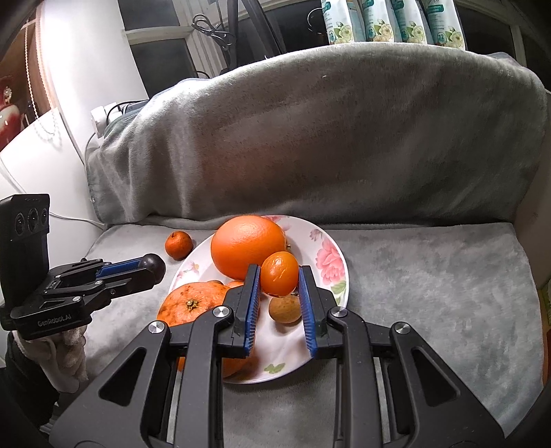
> distance pixel (327, 203) and the dark round fruit seen at (154, 263)
Round it.
approx. 19 centimetres
> Tell me the distance between the camera and the dark round fruit seen at (154, 263). Round it.
approx. 15 centimetres
> At what distance from the camera does the small orange tangerine seen at (279, 273) appear? Round it.
approx. 12 centimetres
> Check: the small brown fruit seen at (285, 308) nearer than 7 centimetres to camera? (yes/no)
no
> Hey, which is nearer the camera, pixel (191, 63) or the blanket-covered backrest seen at (327, 137)?
the blanket-covered backrest seen at (327, 137)
> Does the camera see pixel (141, 301) at a greater distance than the floral plate seen at (327, 255)? (yes/no)
yes
> What distance is pixel (156, 135) from the camera at? Round it.
approx. 24 centimetres
> Which lies at a shorter distance from the camera: pixel (154, 54) or pixel (327, 203)?
pixel (327, 203)
